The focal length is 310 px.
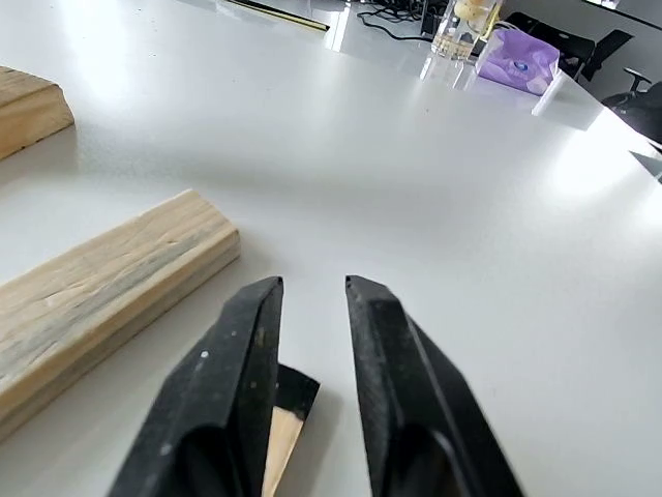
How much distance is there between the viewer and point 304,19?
21.77 inches

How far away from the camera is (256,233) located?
0.17 meters

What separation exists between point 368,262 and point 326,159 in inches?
4.11

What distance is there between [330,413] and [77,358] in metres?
0.08

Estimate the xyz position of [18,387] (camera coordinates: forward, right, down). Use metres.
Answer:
(0.085, -0.083, 0.034)

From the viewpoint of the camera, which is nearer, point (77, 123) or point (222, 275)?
point (222, 275)

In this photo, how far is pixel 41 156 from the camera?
0.568ft

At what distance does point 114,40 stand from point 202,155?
8.56 inches

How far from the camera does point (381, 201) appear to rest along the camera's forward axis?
0.21 m

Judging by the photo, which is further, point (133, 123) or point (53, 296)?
point (133, 123)

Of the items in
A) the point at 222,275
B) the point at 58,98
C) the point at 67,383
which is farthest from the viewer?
the point at 58,98

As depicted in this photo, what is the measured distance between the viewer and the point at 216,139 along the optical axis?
0.22 metres

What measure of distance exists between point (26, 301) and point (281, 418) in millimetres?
90

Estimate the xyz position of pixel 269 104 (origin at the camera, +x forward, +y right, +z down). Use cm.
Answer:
(28.2, -4.6, -14.5)

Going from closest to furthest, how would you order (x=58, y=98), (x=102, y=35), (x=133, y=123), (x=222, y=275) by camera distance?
(x=222, y=275) → (x=58, y=98) → (x=133, y=123) → (x=102, y=35)

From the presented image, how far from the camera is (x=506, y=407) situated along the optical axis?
0.13 m

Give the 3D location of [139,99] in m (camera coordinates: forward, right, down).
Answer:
(0.238, -0.137, -0.126)

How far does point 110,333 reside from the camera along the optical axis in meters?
0.10

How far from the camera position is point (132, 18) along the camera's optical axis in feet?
1.20

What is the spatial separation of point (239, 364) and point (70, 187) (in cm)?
16.5

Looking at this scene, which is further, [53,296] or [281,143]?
[281,143]

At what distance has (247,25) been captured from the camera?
1.451 feet

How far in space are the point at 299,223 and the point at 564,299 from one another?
0.16 meters
